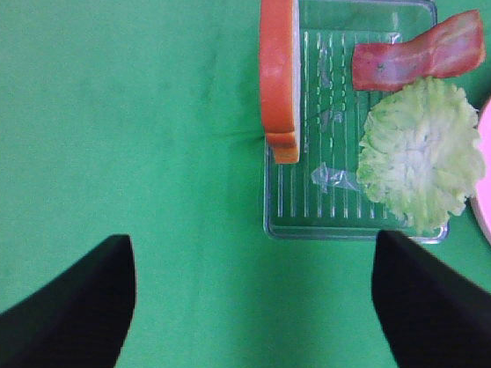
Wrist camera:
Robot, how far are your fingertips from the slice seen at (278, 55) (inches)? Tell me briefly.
About 5.5 in.
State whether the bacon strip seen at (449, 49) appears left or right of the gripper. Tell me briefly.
Should be right.
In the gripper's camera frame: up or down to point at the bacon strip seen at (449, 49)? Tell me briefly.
Up, in the camera frame.
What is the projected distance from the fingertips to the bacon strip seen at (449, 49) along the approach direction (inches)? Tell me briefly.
8.8 in more.
